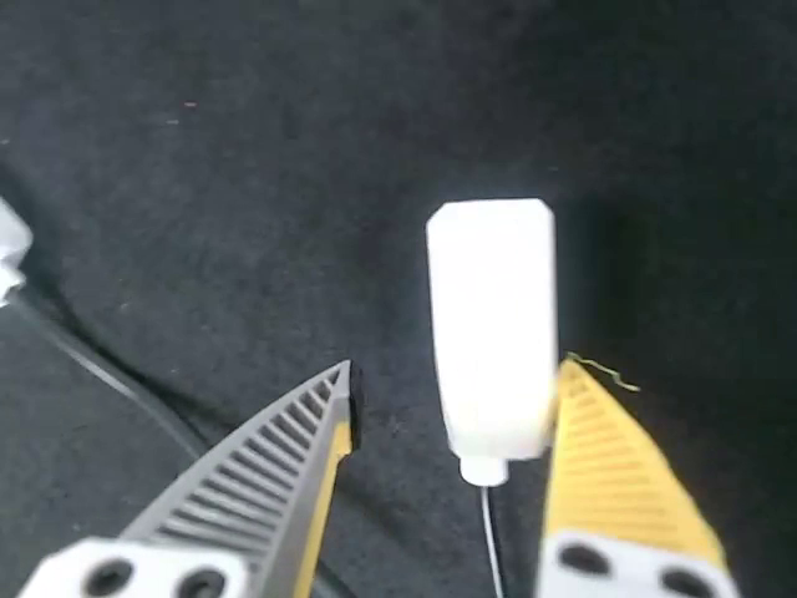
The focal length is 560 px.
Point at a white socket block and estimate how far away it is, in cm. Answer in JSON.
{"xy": [491, 246], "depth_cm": 10.4}
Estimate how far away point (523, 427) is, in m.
0.11
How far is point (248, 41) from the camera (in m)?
0.14
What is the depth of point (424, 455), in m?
0.14
